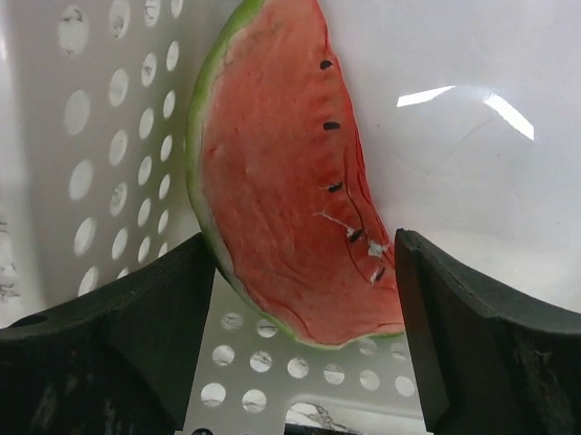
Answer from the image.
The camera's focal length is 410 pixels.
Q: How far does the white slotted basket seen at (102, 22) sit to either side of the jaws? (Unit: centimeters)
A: Left by 3.5 centimeters
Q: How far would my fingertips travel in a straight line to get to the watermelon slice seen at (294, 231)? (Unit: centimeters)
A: 2.0 centimeters
